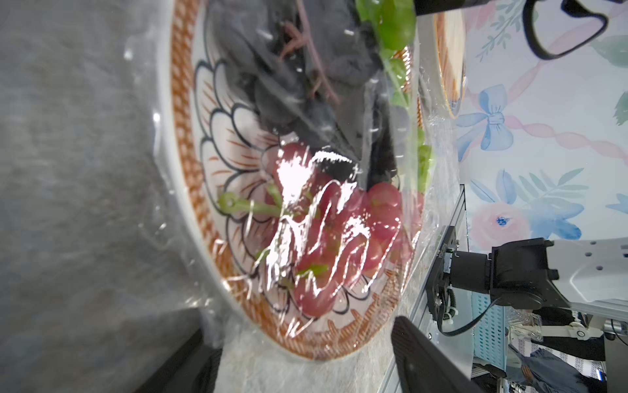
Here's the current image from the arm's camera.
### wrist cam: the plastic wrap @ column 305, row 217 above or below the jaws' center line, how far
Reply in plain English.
It's 37 mm up.

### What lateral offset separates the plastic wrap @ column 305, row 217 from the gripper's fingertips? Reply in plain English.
Just about 2 mm left.

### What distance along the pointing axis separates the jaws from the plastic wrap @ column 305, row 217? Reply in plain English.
21 mm more.

